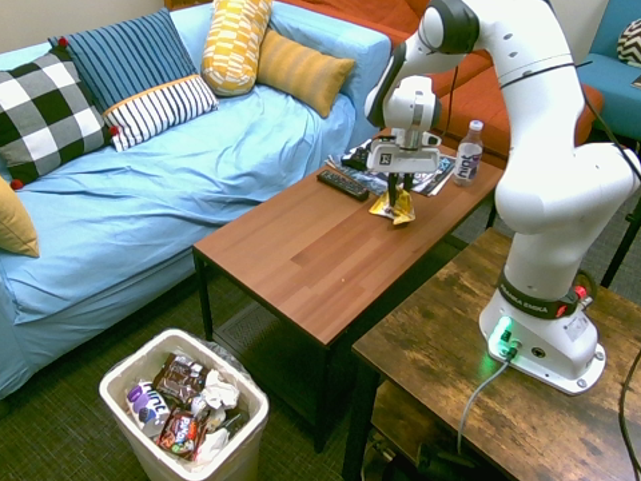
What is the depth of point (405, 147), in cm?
137.3
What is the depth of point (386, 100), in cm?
121.3
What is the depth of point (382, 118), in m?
1.247
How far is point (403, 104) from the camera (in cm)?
123.9
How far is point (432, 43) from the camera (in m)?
1.044
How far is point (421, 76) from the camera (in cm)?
131.3
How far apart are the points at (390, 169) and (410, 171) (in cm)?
6.6
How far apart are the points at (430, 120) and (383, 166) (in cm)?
18.9
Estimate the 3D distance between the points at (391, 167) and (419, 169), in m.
0.083
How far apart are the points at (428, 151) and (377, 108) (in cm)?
25.1
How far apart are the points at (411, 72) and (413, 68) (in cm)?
1.3
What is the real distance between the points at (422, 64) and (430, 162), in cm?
38.8
